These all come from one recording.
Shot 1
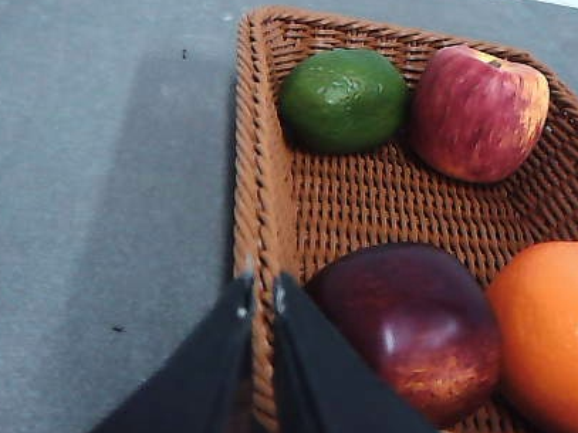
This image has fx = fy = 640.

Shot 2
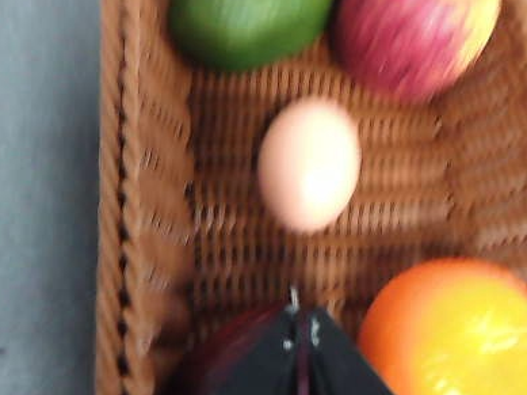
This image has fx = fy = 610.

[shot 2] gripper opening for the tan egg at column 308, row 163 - 1.7 inches
